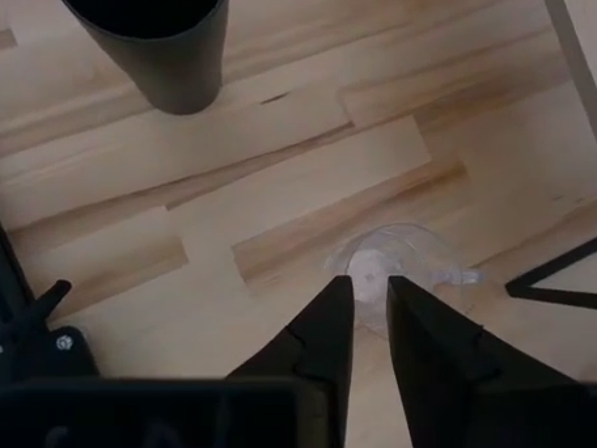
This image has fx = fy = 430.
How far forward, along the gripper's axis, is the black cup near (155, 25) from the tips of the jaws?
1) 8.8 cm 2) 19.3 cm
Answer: 2
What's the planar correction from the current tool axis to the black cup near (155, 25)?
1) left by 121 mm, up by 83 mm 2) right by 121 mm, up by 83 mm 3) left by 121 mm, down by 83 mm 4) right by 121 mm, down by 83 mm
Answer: 1
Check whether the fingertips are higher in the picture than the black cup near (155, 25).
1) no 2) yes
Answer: 1
